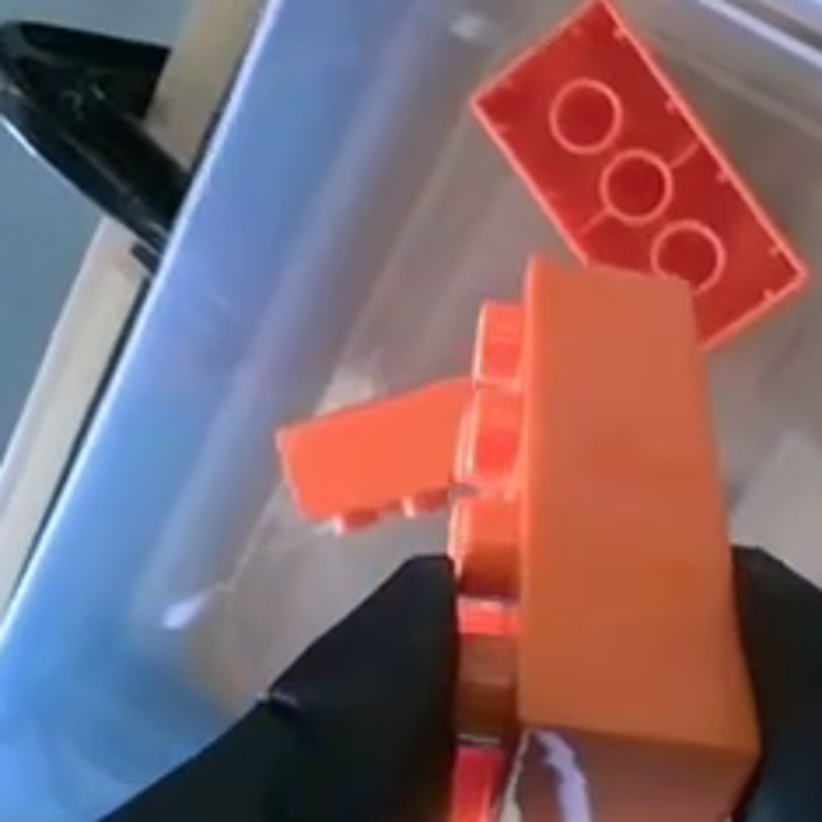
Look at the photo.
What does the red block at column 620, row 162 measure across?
31 millimetres.
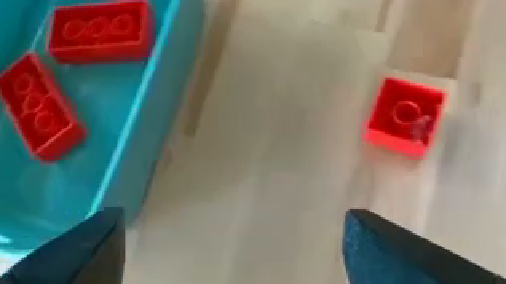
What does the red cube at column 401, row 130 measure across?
32 millimetres.
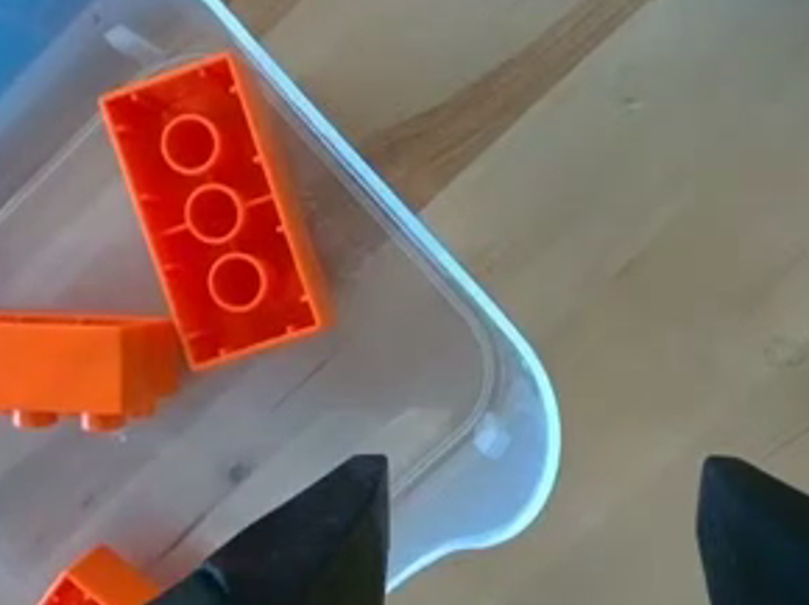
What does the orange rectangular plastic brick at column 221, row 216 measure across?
33 millimetres.
